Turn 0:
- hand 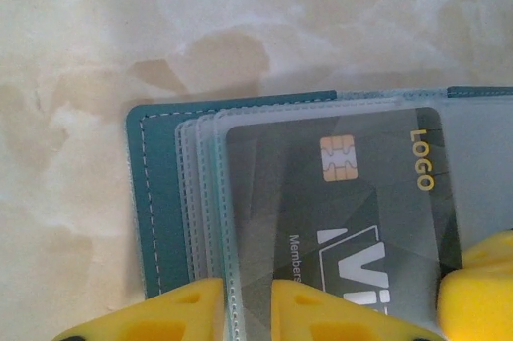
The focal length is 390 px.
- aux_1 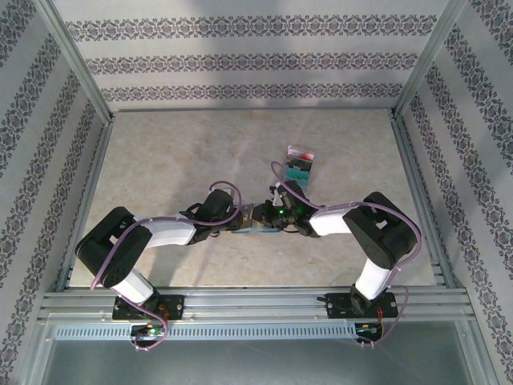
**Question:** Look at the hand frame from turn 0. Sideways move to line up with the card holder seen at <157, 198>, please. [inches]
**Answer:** 0.9 to the left

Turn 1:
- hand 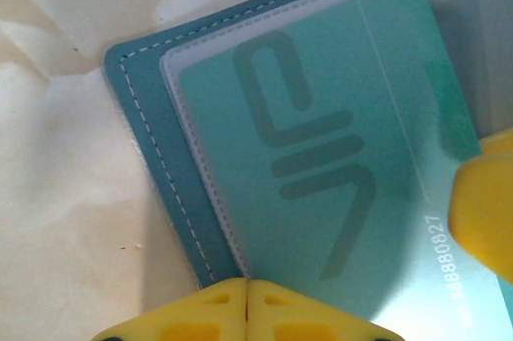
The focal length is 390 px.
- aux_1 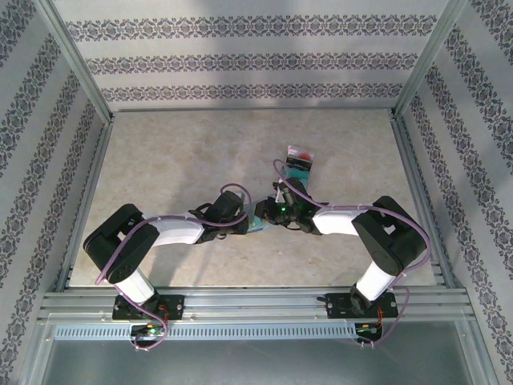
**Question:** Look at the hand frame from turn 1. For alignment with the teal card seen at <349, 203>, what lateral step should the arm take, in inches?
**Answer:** 0.9 to the right

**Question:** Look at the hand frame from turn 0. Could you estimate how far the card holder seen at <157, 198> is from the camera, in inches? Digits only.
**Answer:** 3.7

